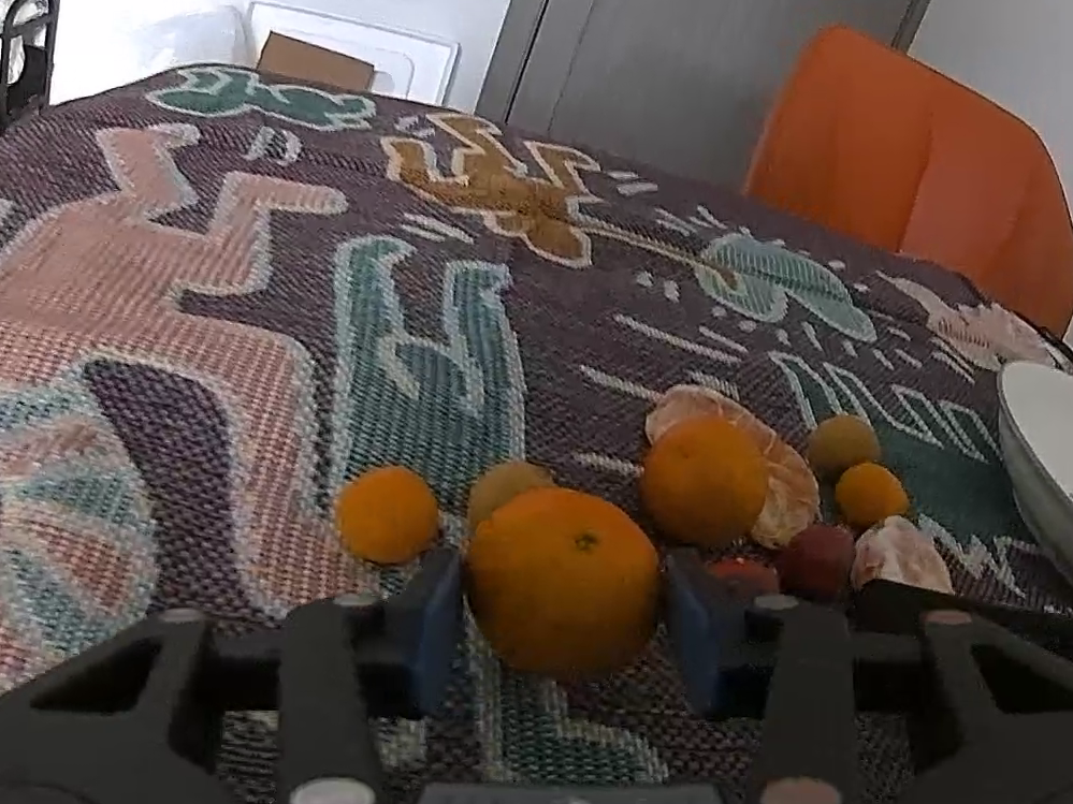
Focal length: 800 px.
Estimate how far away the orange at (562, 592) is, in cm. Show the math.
True size ≈ 3.4 cm
Edge pixels: (562, 490), (562, 678)
Size in the image = 678 − 490 = 188 px
Depth = focal length × true size ÷ size in the image = 800 × 3.4 ÷ 188 = 14.5 cm
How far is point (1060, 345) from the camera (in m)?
0.58
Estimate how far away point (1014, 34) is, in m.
1.31
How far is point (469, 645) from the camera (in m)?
0.18
